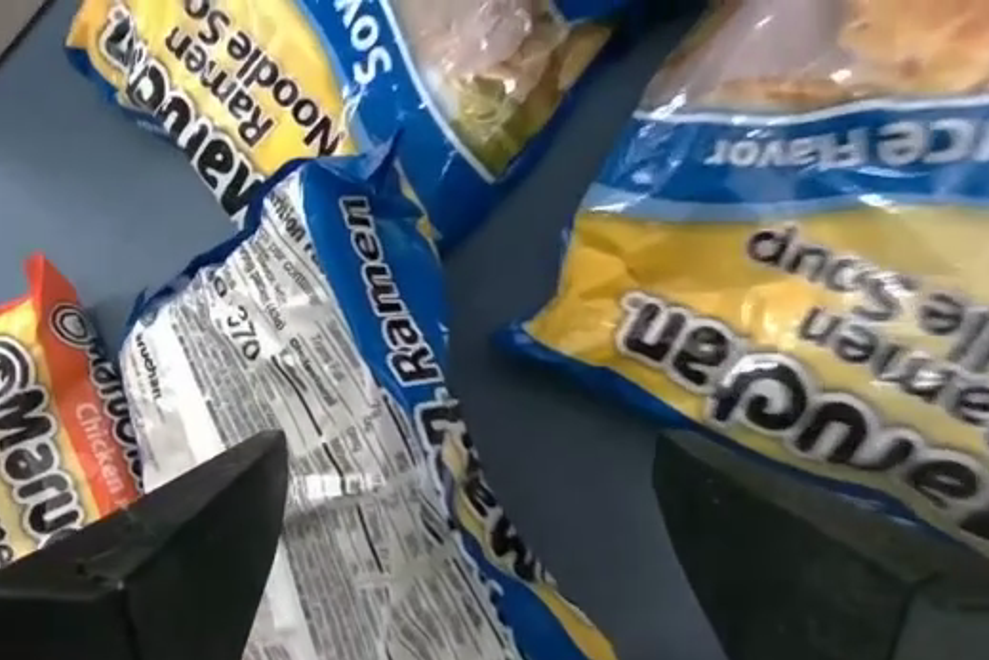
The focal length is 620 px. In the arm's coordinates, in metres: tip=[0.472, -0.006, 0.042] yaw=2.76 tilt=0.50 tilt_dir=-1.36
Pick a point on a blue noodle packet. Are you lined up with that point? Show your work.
Blue noodle packet: pixel (372, 382)
Going straight down, the gripper lands at: (512, 437)
Offset right in the picture ~ -0.020 m
Offset up in the picture ~ 0.013 m
Picture right, in the arm's axes = (cos(yaw), sin(yaw)) = (cos(2.76), sin(2.76)) = (-0.928, 0.372)
Picture up, in the arm's axes = (-sin(yaw), cos(yaw)) = (-0.372, -0.928)
Move = offset right * picture right + offset up * picture up = -0.020 * (-0.928, 0.372) + 0.013 * (-0.372, -0.928) = (0.014, -0.020) m
Goal = tip + move = (0.472, -0.006) + (0.014, -0.020) = (0.486, -0.026) m
Length of the move = sqrt(0.014**2 + (-0.020)**2) = 0.024 m
Lined up (within 0.02 m)? 0.024 >= 0.02, so no
